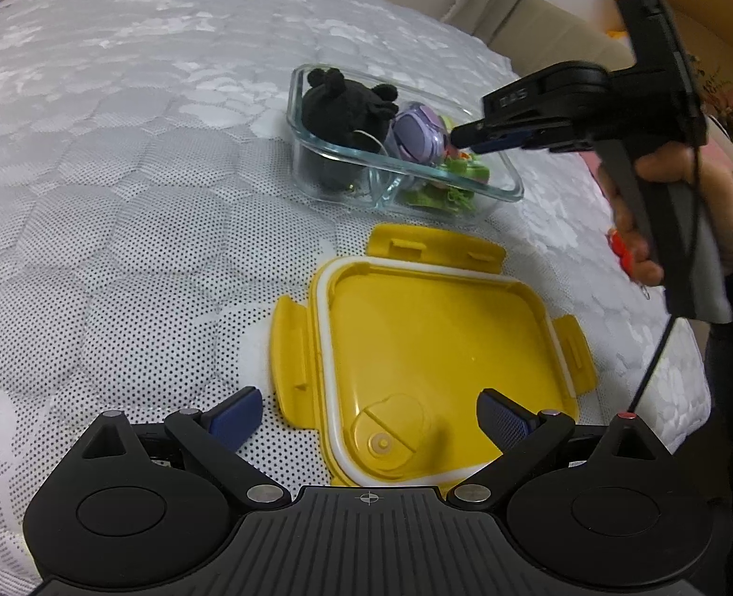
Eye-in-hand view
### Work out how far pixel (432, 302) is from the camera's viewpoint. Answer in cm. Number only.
22.6

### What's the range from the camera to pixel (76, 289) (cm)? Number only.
14.1

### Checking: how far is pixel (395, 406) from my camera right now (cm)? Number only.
17.7

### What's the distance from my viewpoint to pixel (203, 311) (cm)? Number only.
16.7

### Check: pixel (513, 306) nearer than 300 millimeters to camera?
yes

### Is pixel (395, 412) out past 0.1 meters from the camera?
yes

